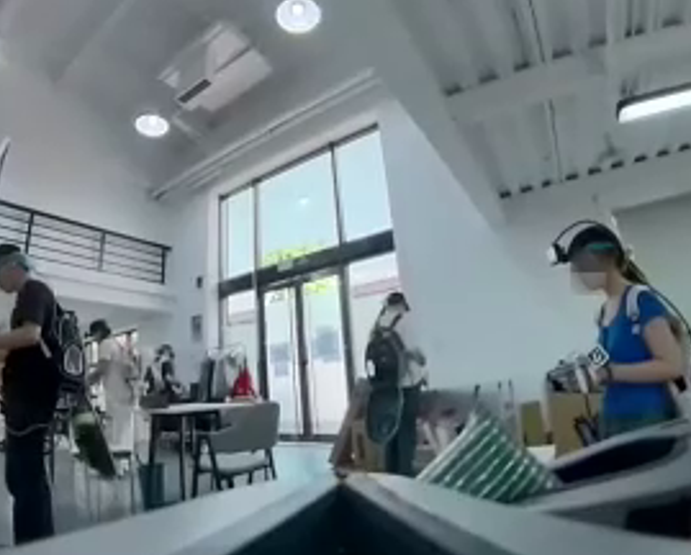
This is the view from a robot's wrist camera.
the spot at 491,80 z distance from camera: 2.2 m
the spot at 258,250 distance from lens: 5.7 m
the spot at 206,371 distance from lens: 5.1 m
